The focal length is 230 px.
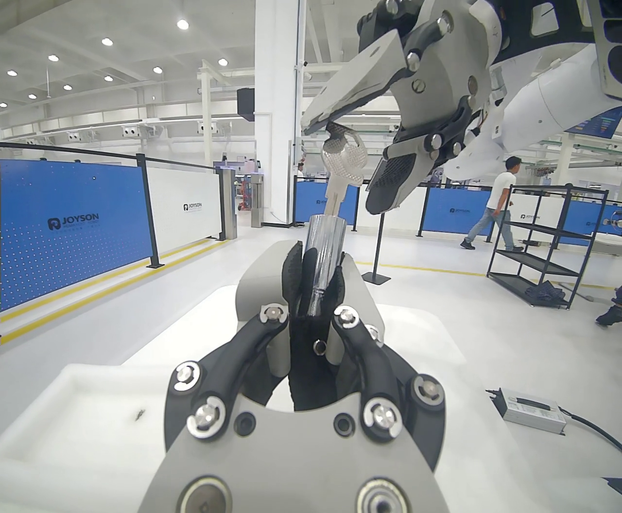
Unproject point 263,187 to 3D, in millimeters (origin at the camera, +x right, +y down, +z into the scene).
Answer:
(-741, -1575, 4983)

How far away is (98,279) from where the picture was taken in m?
2.15

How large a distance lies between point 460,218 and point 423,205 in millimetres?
822

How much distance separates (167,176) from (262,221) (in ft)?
9.17

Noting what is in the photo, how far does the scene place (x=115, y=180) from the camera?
6.700ft

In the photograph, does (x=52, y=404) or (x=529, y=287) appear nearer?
(x=52, y=404)

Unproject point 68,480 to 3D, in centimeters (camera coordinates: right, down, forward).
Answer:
(-23.0, 22.1, 19.8)

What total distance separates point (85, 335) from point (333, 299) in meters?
1.95

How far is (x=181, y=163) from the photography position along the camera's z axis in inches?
113.75

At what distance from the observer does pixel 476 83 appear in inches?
5.16

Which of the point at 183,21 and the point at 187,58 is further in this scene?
the point at 187,58

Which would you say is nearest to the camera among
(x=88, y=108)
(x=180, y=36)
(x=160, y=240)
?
(x=160, y=240)

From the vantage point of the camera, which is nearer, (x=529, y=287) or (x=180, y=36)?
(x=529, y=287)

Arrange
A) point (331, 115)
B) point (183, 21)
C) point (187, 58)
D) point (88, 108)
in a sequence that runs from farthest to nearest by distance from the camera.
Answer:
point (88, 108) > point (187, 58) > point (183, 21) > point (331, 115)

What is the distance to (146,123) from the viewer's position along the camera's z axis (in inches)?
195.59

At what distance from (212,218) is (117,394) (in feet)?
11.89

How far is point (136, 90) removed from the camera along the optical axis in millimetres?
4870

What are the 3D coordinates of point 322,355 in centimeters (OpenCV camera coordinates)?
(1.2, 4.4, 10.7)

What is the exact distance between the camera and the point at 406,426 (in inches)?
2.47

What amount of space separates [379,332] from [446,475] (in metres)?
0.30

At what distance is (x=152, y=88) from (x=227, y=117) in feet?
5.88

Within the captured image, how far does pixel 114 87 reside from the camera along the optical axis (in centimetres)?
476.6

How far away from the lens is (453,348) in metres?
0.45
